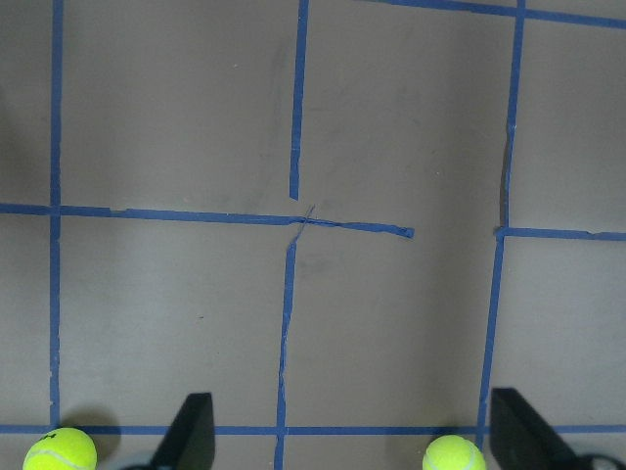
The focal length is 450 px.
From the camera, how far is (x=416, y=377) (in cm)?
52.1

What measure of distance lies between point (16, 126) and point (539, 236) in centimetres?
56.9

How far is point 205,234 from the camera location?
18.92 inches

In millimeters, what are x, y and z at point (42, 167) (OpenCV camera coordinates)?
(-274, -69, 456)

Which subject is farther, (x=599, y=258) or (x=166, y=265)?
(x=599, y=258)

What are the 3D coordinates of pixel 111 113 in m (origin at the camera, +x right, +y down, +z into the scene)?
(-0.204, -0.125, 0.458)

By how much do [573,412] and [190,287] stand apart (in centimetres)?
47.7

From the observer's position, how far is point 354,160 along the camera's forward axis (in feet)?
1.603

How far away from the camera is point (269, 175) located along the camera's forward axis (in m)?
0.481

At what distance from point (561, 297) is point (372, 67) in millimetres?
342

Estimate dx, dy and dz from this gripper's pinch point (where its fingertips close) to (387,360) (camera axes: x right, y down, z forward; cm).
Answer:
(7.1, 8.3, 35.5)

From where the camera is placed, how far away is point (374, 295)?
50.6 centimetres

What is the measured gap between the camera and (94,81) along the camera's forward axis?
0.453 m

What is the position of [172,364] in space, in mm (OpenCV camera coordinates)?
(-153, 138, 491)

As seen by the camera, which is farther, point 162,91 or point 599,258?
point 599,258

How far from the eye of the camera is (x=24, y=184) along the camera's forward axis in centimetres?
45.7

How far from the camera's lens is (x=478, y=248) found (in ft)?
1.684

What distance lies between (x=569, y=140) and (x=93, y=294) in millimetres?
547

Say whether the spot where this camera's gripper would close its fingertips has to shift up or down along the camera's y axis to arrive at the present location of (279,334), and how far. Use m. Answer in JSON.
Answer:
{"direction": "down", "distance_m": 0.050}

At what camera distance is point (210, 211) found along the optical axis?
47.8cm

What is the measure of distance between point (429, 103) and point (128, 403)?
460 mm

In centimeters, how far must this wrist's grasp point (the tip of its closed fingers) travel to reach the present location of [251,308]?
34.3

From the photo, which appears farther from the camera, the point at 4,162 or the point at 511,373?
the point at 511,373

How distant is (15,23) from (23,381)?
0.363 metres

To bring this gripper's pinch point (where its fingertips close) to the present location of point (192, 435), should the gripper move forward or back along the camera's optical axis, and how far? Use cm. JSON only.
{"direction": "back", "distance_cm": 3.8}
